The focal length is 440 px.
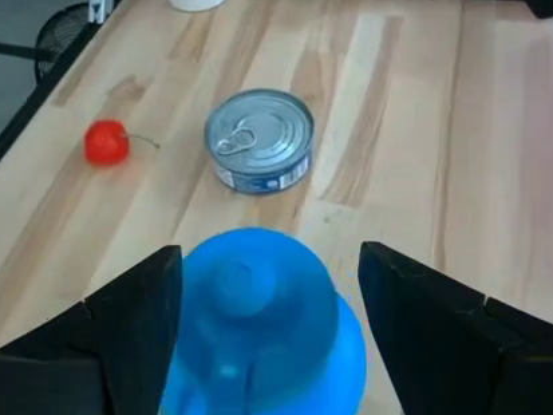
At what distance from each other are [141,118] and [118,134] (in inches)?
1.82

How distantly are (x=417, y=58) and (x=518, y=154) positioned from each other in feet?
0.43

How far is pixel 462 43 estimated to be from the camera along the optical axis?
0.42m

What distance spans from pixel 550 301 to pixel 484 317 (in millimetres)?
264

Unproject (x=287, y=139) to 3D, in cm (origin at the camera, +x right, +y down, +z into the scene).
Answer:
(0.7, -5.1, 33.2)

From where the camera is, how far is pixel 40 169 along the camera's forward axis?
1.195 feet

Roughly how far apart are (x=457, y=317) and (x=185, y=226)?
0.28 m

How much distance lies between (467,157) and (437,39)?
0.472 feet

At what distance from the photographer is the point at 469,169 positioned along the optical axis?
348 millimetres

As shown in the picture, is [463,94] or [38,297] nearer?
[38,297]

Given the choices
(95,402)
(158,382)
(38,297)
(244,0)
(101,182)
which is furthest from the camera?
(244,0)

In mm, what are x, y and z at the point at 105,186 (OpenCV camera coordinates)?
(-143, -17, 352)

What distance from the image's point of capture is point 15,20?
1.92m

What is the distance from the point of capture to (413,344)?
0.09 metres

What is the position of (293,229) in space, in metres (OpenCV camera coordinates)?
(0.012, 0.016, 0.325)

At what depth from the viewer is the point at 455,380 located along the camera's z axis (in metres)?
0.07

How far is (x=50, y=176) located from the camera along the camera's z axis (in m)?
0.36

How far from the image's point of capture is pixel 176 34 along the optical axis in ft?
1.49

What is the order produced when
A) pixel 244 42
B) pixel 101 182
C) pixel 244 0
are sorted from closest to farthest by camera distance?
pixel 101 182, pixel 244 42, pixel 244 0

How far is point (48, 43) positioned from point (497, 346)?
1209 millimetres

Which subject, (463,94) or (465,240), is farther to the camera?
(463,94)

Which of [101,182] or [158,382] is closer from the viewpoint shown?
[158,382]

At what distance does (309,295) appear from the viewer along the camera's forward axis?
0.378 feet
